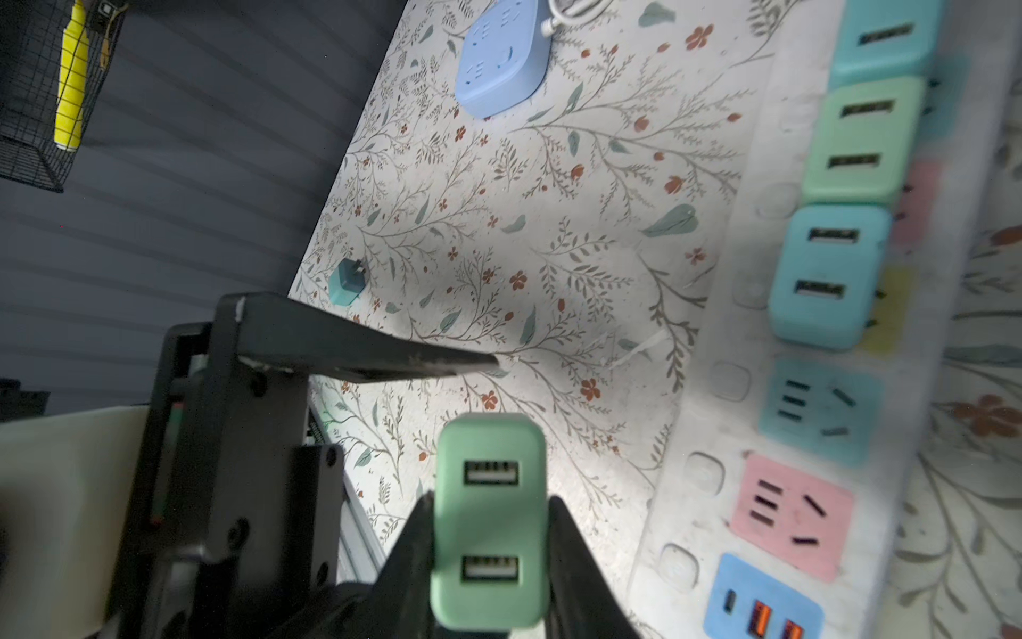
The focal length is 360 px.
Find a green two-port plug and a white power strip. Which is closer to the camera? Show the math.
Green two-port plug: pixel (487, 582), depth ≈ 7.6 cm
White power strip: pixel (686, 538), depth ≈ 16.6 cm
Depths: 7.6 < 16.6
Answer: green two-port plug
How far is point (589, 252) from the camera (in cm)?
26.5
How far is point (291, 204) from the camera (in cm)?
61.5
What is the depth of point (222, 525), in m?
0.10
